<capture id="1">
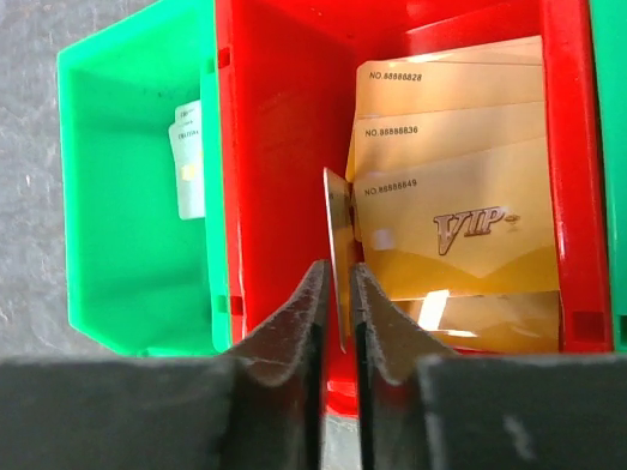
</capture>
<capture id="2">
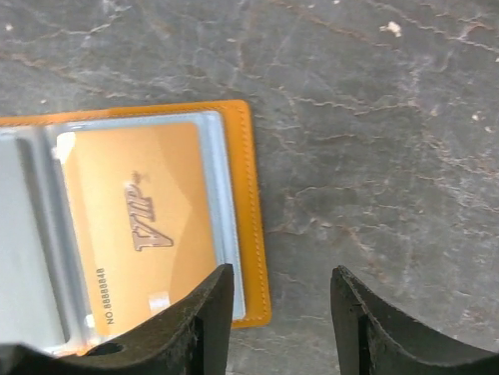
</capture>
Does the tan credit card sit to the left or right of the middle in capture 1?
right
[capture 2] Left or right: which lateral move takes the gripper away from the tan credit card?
right
